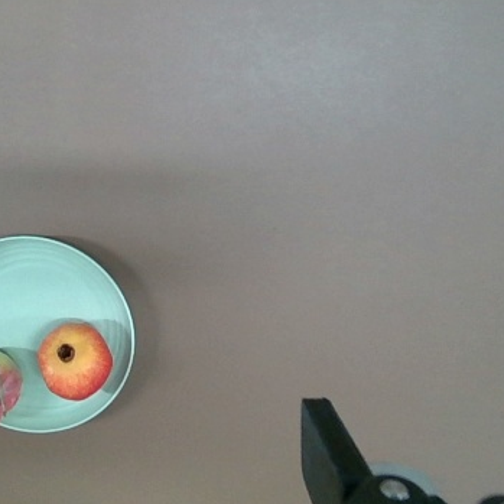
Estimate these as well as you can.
### Should the camera swing left or right to carry the fruit at [75, 358] away from the centre of the view? Format: JSON
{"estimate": "right"}

### Which side, right or left, should the arm veer to avoid clipping the fruit at [75, 358]? Format: JSON
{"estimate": "right"}

